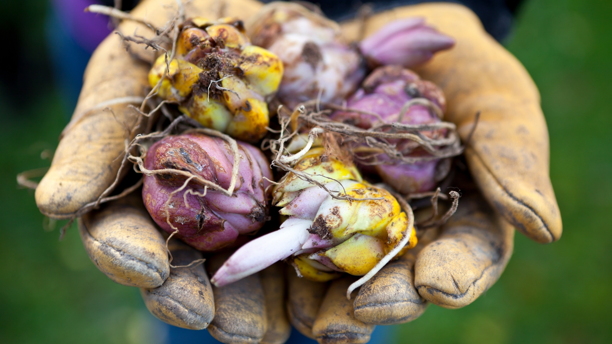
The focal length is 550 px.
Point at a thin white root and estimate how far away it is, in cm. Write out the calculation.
Position in the image: (387, 256)
Edge pixels: (349, 298), (413, 214)
Size in the image = √((413 - 349)² + (298 - 214)²) = 106 px
Actual size ≈ 4.3 cm
Depth = focal length × actual size / size in the image = 550 × 4.3 / 106 = 22.3 cm
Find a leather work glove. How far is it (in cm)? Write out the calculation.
Position in the image: (476, 218)
Edge pixels: (366, 341), (510, 54)
Size in the image = √((510 - 366)² + (341 - 54)²) = 321 px
Actual size ≈ 15.5 cm
Depth = focal length × actual size / size in the image = 550 × 15.5 / 321 = 26.6 cm
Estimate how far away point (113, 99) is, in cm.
26.9
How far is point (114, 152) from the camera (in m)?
0.254
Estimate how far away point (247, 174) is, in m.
0.230
